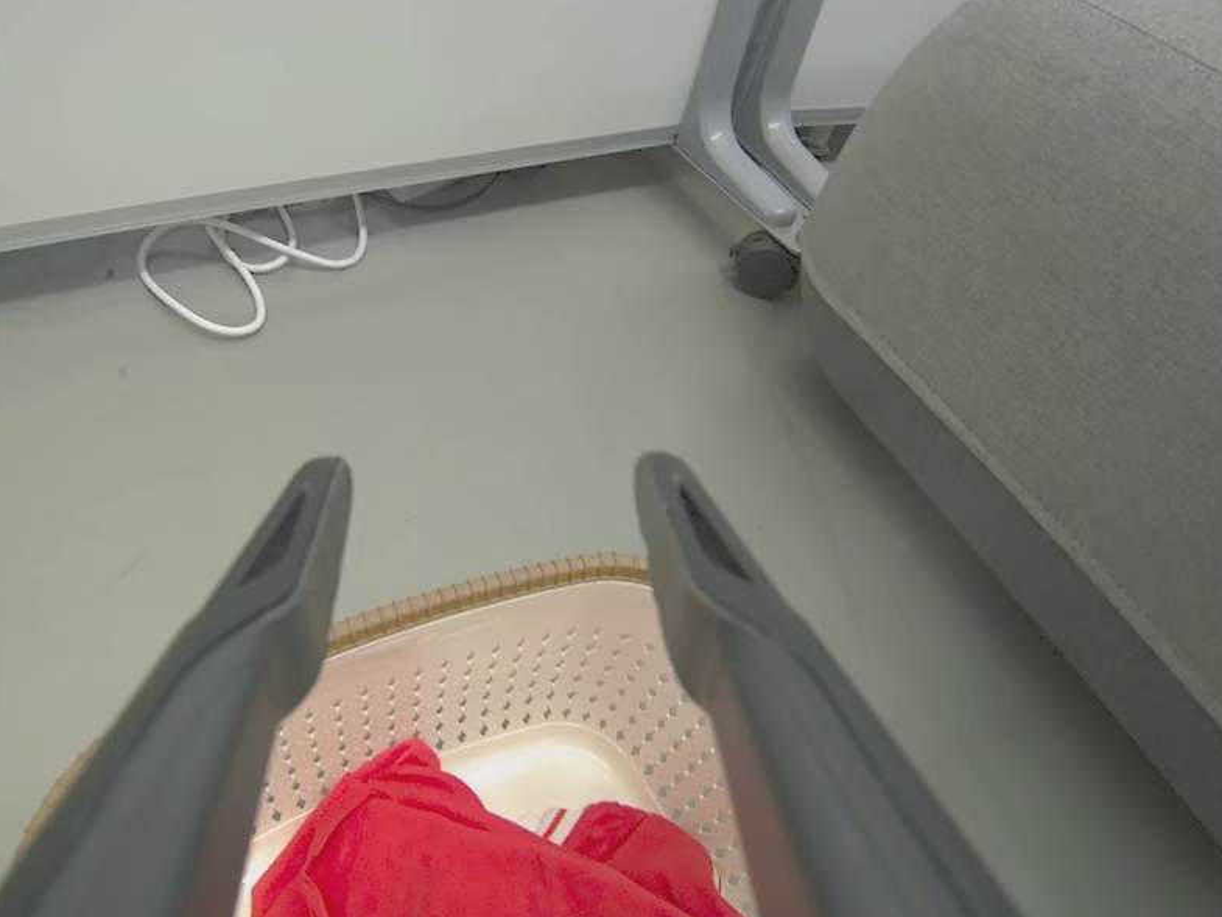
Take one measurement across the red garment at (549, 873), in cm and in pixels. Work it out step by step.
Actual size ≈ 19.8 cm
Edge pixels: (266, 873), (712, 873)
Size in pixels = 712 - 266 = 446 px
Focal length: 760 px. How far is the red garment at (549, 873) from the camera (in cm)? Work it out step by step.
Depth = focal length * actual size / size in pixels = 760 * 19.8 / 446 = 33.7 cm
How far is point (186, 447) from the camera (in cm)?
53.3
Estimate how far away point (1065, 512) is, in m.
0.408
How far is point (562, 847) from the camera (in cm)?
34.2
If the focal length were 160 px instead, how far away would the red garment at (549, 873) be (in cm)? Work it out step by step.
Depth = focal length * actual size / size in pixels = 160 * 19.8 / 446 = 7.1 cm
